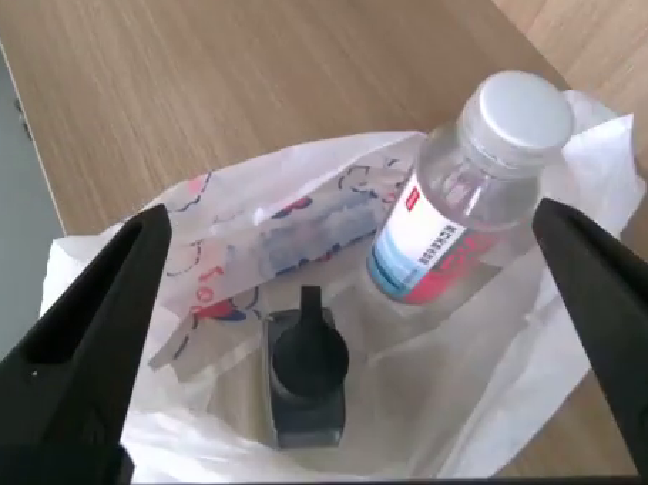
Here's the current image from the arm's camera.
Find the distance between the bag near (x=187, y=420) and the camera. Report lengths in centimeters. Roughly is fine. 23 centimeters
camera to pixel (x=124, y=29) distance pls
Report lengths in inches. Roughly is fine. 16 inches
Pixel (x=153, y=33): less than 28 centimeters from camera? no
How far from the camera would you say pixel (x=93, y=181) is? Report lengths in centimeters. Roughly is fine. 36 centimeters
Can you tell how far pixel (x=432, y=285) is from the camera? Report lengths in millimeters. 269 millimeters
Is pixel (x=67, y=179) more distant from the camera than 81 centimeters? no
